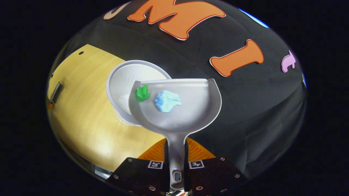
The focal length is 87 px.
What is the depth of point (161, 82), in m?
0.17
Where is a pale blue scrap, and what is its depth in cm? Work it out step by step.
Pixel: (166, 101)
Edges: (156, 107), (177, 94)
Apparent size = sqrt((177 - 156)^2 + (107 - 94)^2) = 25 px
Actual size ≈ 5.0 cm
Depth = focal length * actual size / apparent size = 87 * 5.0 / 25 = 17.4 cm
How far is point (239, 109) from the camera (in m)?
0.47
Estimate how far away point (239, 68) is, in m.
0.28
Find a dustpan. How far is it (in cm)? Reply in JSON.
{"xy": [191, 111], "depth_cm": 16.4}
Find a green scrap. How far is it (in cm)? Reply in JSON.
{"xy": [142, 92], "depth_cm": 16.5}
